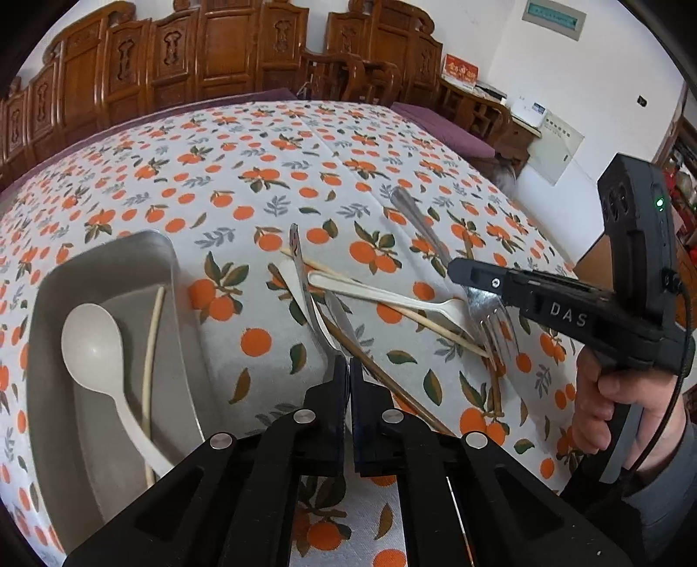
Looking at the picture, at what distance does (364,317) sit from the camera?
199 millimetres

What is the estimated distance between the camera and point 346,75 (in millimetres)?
615

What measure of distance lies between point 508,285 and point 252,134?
413 millimetres

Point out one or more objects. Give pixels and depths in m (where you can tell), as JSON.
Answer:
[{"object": "long brown chopstick", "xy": [392, 385]}, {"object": "short brown chopstick", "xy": [494, 379], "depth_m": 0.189}, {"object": "tray chopstick", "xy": [150, 353], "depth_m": 0.143}, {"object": "loose pale chopstick", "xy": [435, 329], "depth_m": 0.205}]

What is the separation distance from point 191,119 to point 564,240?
1.918 m

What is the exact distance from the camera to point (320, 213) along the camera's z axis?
0.259m

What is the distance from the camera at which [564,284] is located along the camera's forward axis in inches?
5.70

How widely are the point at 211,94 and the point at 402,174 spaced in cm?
104.4

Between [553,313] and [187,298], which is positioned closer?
[553,313]

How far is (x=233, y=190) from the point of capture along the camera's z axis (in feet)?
0.846

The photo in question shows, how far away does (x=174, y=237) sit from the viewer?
0.675 feet

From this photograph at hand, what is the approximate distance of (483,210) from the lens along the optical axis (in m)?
0.351

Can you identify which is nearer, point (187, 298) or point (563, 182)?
point (187, 298)

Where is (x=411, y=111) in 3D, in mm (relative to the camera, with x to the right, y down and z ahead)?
(296, -862, 1006)

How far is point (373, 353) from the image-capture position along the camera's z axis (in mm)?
183

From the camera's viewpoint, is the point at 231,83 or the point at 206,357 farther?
the point at 231,83

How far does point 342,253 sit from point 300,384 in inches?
4.76

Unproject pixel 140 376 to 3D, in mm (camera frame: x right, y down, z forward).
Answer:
(-137, 52, 132)
